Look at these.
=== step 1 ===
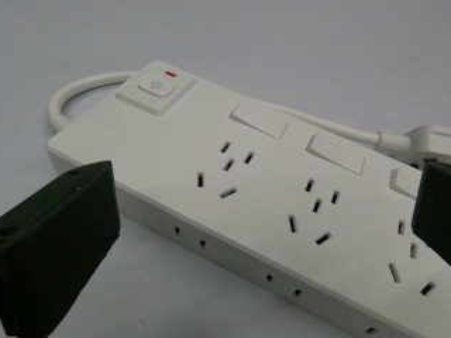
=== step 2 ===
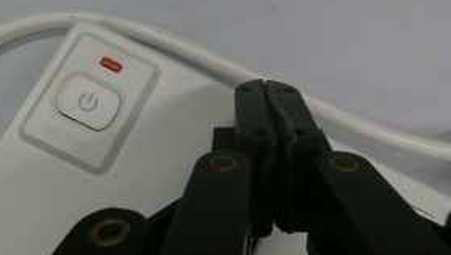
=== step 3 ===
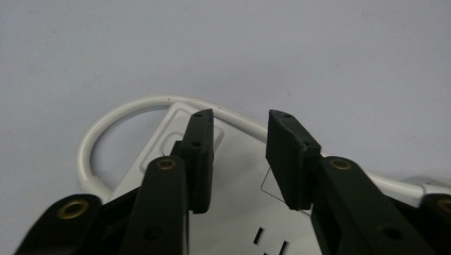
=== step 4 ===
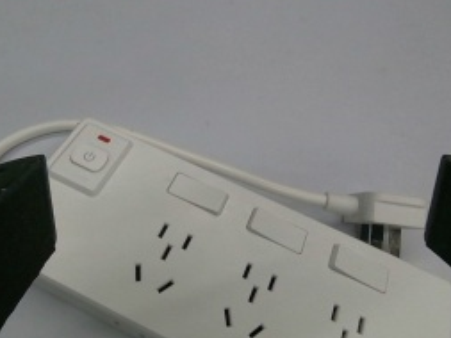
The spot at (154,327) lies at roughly 6 inches from the camera.
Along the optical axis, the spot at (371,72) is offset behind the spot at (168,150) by 4 inches.
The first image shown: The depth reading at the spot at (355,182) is 6 inches.
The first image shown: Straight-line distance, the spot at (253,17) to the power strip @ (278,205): 9 inches.
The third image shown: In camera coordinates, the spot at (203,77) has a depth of 6 inches.
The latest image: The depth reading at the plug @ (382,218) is 8 inches.
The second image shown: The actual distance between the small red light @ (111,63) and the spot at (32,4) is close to 2 inches.
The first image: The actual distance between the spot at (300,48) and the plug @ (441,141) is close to 6 inches.
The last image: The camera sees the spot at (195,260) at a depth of 7 inches.
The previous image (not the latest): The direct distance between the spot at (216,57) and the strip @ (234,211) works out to 4 inches.
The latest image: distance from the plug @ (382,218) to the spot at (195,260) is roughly 4 inches
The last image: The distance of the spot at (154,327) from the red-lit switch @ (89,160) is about 3 inches.
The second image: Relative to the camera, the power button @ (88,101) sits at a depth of 4 inches.
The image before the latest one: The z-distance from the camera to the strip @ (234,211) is 4 inches.
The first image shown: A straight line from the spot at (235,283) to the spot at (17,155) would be 5 inches long.
